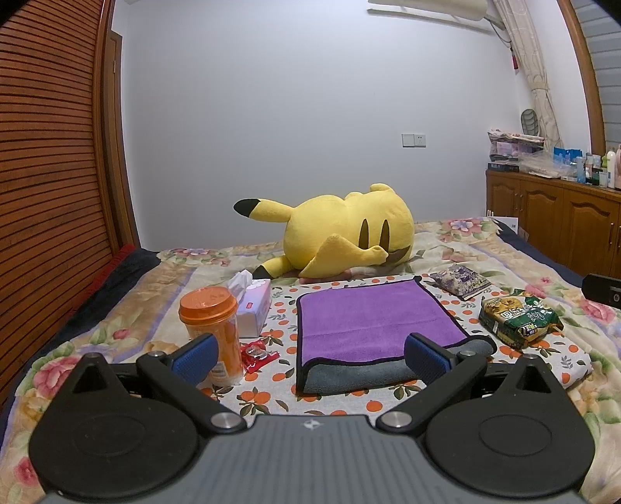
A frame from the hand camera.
Less than 100 centimetres between the lens and the purple towel near <369, 322>? Yes or no?
yes
Less than 30 centimetres between the lens and the bed near <117, 330>? Yes or no?
no
Less than 390 centimetres between the lens and the spot at <120, 157>? Yes or no?
yes
Less than 30 centimetres between the lens and the spot at <300, 302>? Yes or no?
no
